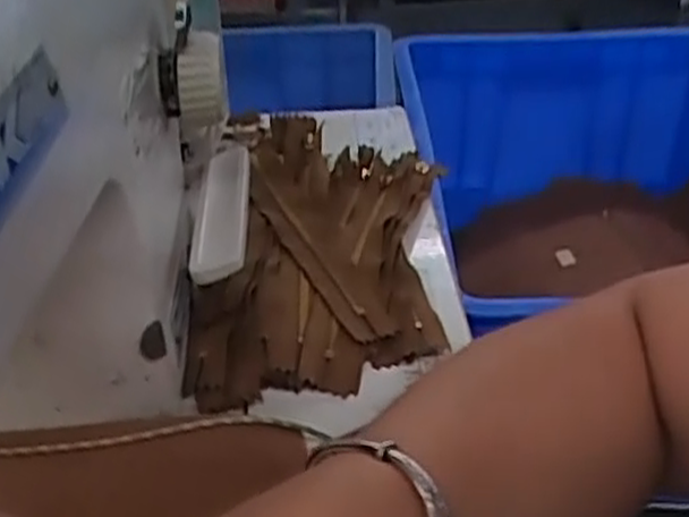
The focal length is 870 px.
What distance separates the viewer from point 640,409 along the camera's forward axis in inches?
12.47

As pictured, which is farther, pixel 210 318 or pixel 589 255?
pixel 589 255

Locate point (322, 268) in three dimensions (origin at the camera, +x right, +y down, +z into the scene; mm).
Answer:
(-12, 5, 459)

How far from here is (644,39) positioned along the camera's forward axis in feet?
3.360

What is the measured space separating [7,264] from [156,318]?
151mm

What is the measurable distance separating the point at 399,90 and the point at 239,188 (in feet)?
1.899

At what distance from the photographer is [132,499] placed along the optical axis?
13.85 inches

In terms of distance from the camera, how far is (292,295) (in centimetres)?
43.3

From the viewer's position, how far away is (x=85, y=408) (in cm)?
35.0

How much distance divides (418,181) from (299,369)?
7.68 inches

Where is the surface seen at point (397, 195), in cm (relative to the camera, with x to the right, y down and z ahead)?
(3.2, -3.8, 53.2)

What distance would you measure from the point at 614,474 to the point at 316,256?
8.09 inches

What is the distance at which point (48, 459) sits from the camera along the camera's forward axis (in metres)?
0.348

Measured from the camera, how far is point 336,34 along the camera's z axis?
1088 millimetres

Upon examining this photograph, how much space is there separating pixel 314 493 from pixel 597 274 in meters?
0.674

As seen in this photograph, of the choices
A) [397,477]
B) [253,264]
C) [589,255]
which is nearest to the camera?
[397,477]

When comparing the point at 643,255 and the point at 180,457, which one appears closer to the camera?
the point at 180,457

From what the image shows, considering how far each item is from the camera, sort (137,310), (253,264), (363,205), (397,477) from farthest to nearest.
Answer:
(363,205) → (253,264) → (137,310) → (397,477)

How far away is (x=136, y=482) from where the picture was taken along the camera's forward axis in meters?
0.352

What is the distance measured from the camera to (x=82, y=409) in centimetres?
34.9

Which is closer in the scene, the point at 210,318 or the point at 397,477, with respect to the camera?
the point at 397,477

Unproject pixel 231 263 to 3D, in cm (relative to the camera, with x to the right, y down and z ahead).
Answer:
(-4.8, 0.2, 36.9)

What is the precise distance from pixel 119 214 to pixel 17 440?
0.109 metres
